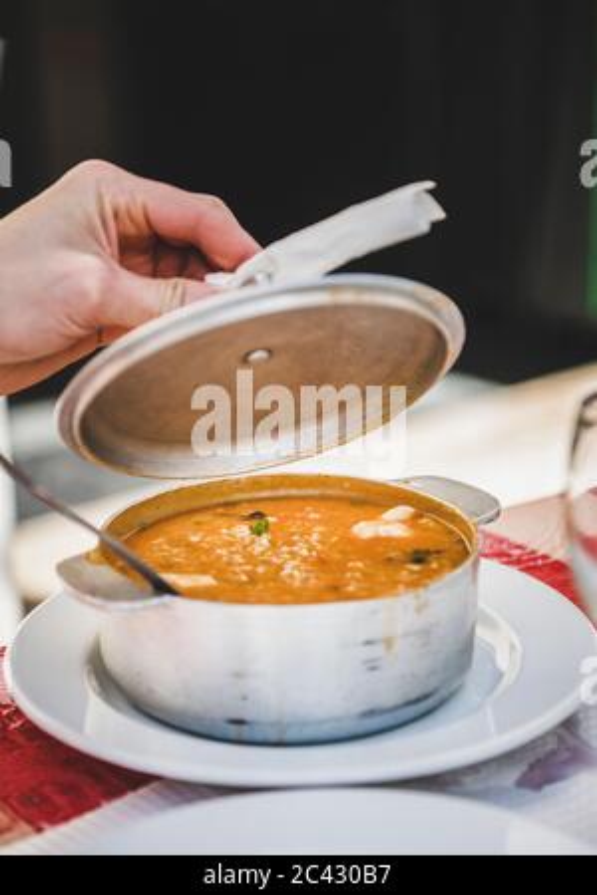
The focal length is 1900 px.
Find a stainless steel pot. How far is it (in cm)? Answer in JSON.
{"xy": [287, 643], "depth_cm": 76.7}
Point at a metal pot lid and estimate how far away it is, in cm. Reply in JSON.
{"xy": [257, 374], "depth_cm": 87.2}
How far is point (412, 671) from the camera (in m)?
0.793
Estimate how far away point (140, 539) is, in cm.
92.0
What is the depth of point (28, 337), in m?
1.042
